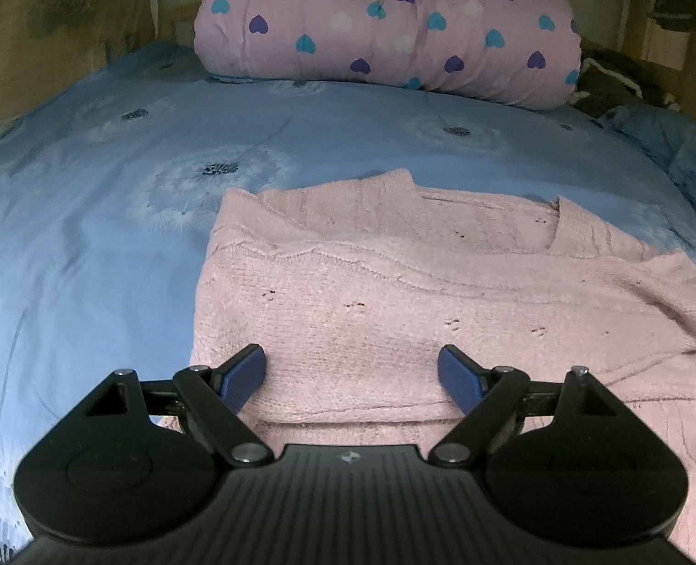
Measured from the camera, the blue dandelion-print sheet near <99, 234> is 25.4 cm away.
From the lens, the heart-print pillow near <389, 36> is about 53.3 cm away.
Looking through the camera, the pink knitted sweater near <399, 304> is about 17.1 cm away.
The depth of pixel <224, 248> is 19.7 cm.
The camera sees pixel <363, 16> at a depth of 51.0 cm.
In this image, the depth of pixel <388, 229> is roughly 25.8 cm.
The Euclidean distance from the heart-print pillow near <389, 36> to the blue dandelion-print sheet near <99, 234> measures 59.7 cm.
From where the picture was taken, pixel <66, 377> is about 15.5 cm away.
